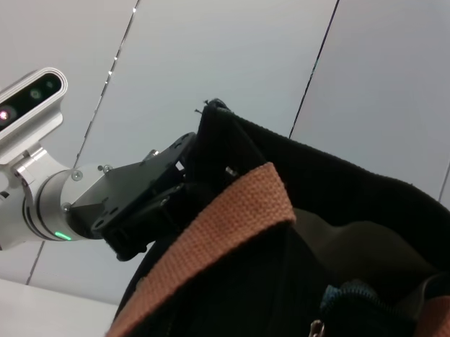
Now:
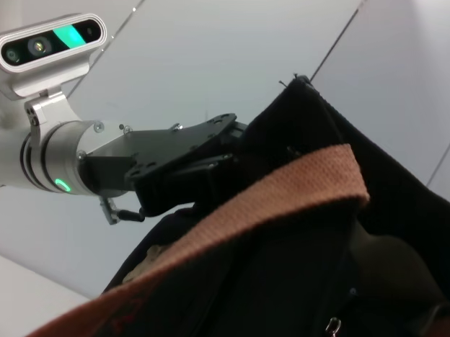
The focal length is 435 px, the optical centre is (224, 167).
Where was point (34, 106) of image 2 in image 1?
[19, 169]
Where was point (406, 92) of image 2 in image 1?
[422, 31]
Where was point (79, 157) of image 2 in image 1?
[65, 209]
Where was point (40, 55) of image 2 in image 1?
[7, 123]
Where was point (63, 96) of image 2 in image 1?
[44, 151]
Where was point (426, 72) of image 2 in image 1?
[438, 4]
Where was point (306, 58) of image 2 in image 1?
[313, 24]
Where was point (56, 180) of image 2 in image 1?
[56, 233]
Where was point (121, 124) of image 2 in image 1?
[99, 166]
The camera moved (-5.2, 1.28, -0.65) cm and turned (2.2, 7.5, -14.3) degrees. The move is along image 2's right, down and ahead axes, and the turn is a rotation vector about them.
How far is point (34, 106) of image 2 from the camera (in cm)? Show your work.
Match in image 1: (19, 169)
Lens distortion: small
Without the rotation = (19, 169) rotated by (-2.2, -7.5, 14.3) degrees = (-50, 124)
Shift in x = -50 − 34 = -84 px
Pixels from centre = -50 − 224 = -274 px
Depth = (focal length × move right − pixels from centre × move ahead) ÷ shift = (435 × (-5.2) − (-274) × (-0.65)) ÷ (-84) = (-2262 − 178.1) ÷ (-84) = -2440.1 ÷ (-84) = 29.0 cm
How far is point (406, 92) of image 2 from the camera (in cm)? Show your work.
Match in image 1: (422, 31)
Lens distortion: small
Without the rotation = (422, 31) rotated by (-2.2, -7.5, 14.3) degrees = (379, 98)
Shift in x = 379 − 406 = -27 px
Pixels from centre = 379 − 224 = 155 px
Depth = (focal length × move right − pixels from centre × move ahead) ÷ shift = (435 × (-5.2) − 155 × (-0.65)) ÷ (-27) = (-2262 − (-100.75)) ÷ (-27) = -2161.25 ÷ (-27) = 80.0 cm
